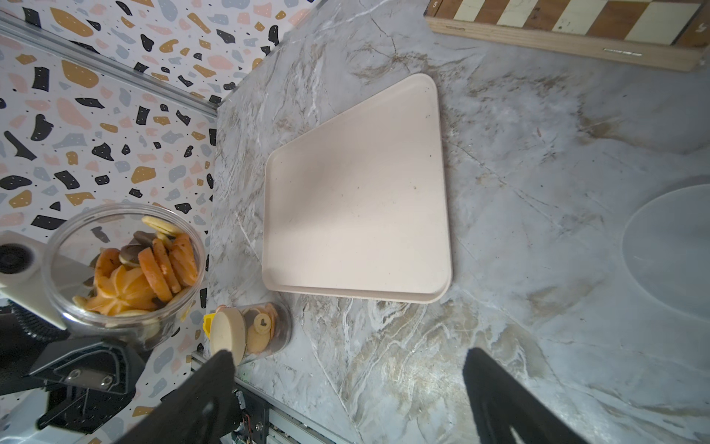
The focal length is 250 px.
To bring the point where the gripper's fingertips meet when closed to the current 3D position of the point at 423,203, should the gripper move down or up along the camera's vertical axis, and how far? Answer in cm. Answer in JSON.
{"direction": "up", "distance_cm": 7.0}

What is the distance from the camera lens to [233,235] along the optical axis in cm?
63.7

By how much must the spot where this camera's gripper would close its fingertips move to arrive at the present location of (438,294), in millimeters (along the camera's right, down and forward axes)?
(98, 26, 182)

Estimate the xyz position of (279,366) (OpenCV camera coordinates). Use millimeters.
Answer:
(-131, 253, 462)

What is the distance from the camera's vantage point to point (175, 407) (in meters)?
0.066

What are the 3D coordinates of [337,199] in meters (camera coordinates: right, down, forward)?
(-0.019, -0.030, 0.399)

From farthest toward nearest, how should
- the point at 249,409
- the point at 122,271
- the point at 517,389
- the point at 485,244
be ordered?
the point at 249,409, the point at 485,244, the point at 122,271, the point at 517,389

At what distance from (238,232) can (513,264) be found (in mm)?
577

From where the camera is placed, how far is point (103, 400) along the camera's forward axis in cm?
28.9

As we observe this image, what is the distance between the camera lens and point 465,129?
283 mm

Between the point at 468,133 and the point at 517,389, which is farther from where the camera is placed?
the point at 468,133

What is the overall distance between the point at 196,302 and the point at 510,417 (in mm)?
877

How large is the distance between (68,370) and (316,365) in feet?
0.947

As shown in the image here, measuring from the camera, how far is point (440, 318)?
280 millimetres

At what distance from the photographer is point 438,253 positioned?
286 mm

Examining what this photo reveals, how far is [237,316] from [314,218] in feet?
0.613

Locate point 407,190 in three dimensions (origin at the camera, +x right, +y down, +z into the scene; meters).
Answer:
(0.074, -0.036, 0.318)

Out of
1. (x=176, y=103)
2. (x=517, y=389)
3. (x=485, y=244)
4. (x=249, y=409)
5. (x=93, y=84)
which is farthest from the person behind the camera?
(x=176, y=103)

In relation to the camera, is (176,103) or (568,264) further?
(176,103)

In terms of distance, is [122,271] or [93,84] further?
[93,84]

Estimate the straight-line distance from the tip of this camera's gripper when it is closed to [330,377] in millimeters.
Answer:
333

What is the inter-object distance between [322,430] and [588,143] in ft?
1.532

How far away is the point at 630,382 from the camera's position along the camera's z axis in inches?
7.30

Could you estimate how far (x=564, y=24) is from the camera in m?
0.210

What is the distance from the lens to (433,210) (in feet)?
0.967

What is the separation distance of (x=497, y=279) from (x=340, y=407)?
0.911 ft

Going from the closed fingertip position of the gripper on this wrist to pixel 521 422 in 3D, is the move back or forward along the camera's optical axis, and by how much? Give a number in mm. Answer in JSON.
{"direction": "back", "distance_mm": 29}
